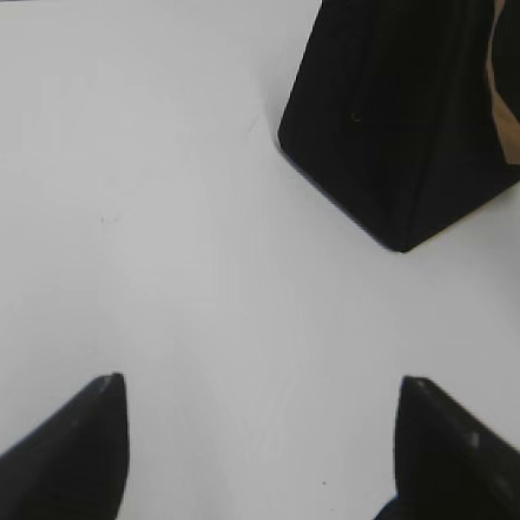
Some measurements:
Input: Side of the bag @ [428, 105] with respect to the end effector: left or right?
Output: right
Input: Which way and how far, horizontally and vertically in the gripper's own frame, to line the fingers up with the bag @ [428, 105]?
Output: right by 108 millimetres; up by 34 millimetres
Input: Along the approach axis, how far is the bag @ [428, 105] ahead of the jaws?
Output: roughly 276 millimetres
